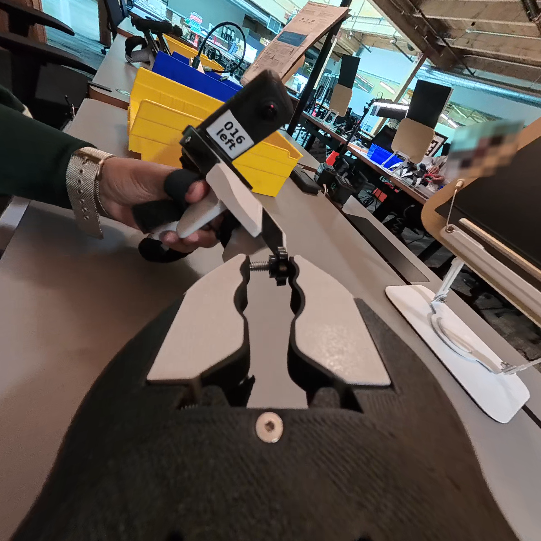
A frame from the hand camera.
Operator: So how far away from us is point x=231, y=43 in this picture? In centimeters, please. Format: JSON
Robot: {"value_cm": 494.0}
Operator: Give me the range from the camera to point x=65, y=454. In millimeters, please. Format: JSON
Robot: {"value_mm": 49}
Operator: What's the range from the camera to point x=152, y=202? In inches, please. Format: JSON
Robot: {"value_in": 7.6}
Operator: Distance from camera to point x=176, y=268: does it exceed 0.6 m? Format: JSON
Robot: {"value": false}
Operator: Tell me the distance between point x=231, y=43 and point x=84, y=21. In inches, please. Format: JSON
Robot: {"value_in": 104.8}
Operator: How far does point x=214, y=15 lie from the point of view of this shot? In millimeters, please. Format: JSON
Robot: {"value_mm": 4707}
